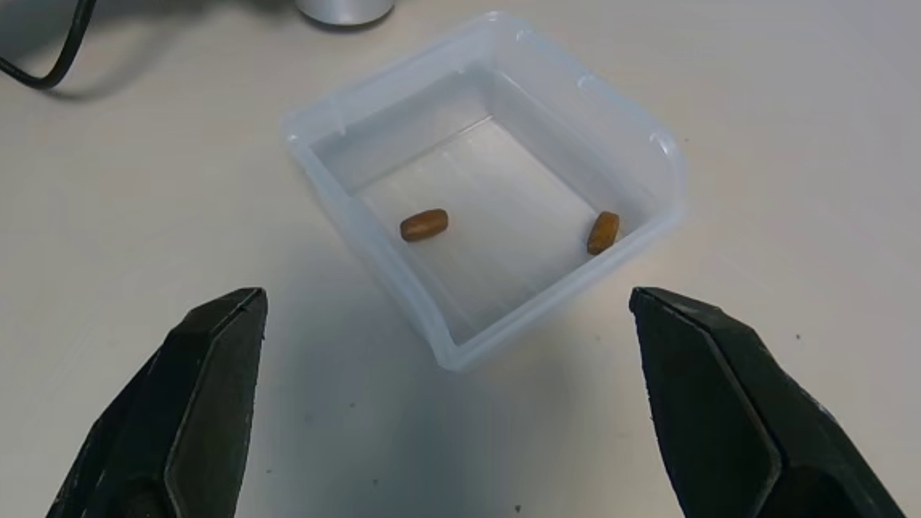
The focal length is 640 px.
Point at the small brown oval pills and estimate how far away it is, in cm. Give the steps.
Location: (426, 226)
Opposite edges: (402, 233), (448, 217)
Apparent size = sqrt((448 - 402)^2 + (233 - 217)^2) = 49 px
Actual size: about 1.8 cm
Distance = focal length * actual size / apparent size = 640 * 1.8 / 49 = 23.5 cm
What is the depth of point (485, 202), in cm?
24.9
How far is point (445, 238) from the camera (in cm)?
23.9
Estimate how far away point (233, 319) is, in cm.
11.0
